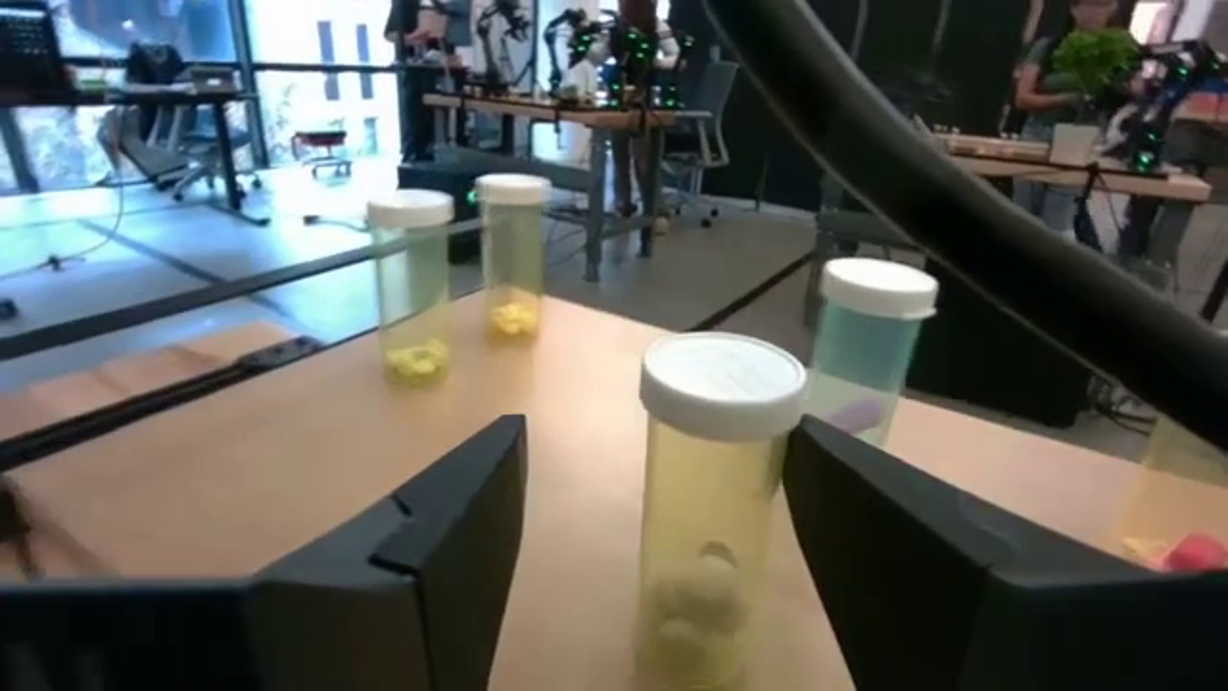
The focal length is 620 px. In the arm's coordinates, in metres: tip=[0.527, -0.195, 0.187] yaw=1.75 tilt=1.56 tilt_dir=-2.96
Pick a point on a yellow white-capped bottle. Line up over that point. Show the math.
Yellow white-capped bottle: at (714, 503)
Where the gripper would land: (670, 446)
Gap right in the image ≈ 0.008 m
Gap up in the image ≈ -0.008 m
Image right, in the arm's axes = (cos(yaw), sin(yaw)) = (cos(1.75), sin(1.75)) = (-0.178, 0.984)
Image up, in the arm's axes = (-sin(yaw), cos(yaw)) = (-0.984, -0.178)
Move = gap right × image right + gap up × image up = 0.008 × (-0.178, 0.984) + (-0.008) × (-0.984, -0.178) = (0.006, 0.009) m
Goal = tip + move = (0.527, -0.195) + (0.006, 0.009) = (0.533, -0.186) m
Length of the move = √(0.006² + 0.009²) = 0.011 m
Lined up before moving (within 0.02 m)? 0.011 < 0.02, so yes
